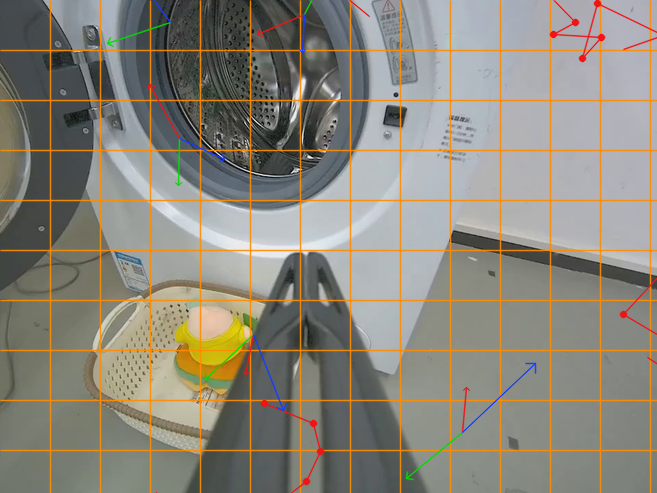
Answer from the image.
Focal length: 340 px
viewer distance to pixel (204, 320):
53.6 cm
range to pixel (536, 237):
94.4 cm
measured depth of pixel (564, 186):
85.3 cm
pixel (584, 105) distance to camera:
74.6 cm
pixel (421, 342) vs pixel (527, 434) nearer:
Pixel (527, 434)
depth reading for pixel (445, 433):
58.9 cm
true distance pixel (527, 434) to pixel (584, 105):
68.0 cm
